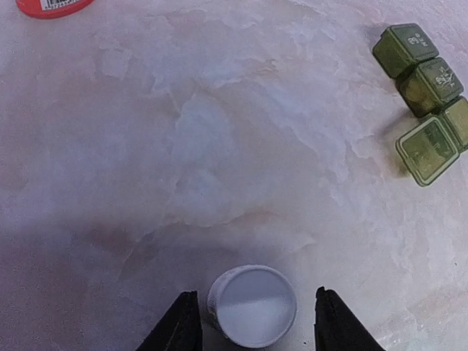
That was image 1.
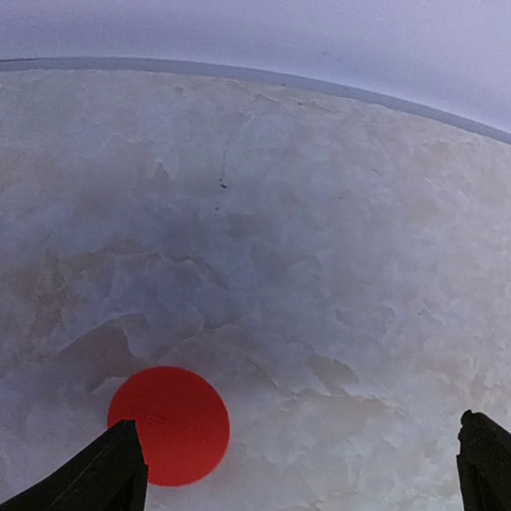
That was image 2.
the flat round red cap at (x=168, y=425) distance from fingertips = 3 in
